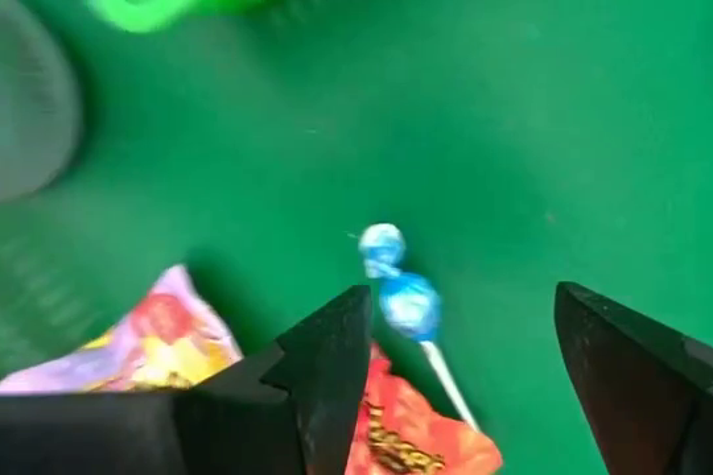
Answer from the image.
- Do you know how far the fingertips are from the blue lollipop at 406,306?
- 38 mm
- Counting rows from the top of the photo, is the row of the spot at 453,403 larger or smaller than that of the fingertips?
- larger
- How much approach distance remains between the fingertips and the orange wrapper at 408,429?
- 22 mm
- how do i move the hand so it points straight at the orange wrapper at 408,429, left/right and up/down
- left: 14 mm, down: 62 mm
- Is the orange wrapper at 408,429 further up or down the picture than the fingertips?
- down
